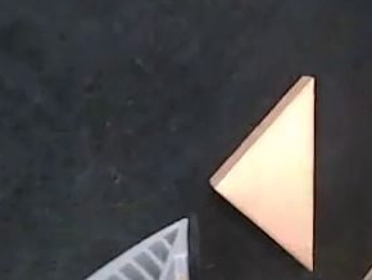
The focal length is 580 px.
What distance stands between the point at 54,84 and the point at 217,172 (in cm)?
4.3

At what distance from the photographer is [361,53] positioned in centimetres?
14.5

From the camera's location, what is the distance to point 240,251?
0.148 m

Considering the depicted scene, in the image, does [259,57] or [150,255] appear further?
[259,57]

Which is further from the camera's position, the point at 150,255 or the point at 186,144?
the point at 186,144

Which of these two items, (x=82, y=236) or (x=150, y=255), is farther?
(x=82, y=236)

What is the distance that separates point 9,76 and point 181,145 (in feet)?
0.136

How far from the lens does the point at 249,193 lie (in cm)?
14.4

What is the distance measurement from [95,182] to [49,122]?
0.017m

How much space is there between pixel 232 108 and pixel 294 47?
2.1 cm

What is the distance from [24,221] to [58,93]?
0.031 metres

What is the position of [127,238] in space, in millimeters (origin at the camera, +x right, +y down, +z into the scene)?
(-14, 24, 142)

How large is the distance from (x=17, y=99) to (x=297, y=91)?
0.214 ft

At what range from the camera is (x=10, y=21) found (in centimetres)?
13.0

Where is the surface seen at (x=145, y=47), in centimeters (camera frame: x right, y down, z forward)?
(-0.9, -2.1, 13.6)

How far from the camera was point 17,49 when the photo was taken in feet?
0.430

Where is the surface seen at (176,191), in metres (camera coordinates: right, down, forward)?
(-0.002, 0.013, 0.143)

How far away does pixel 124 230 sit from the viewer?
142 mm

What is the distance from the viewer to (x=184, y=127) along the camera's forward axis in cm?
14.0

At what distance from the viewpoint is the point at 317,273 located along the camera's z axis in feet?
0.501

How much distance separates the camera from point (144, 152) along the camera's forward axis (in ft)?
0.458
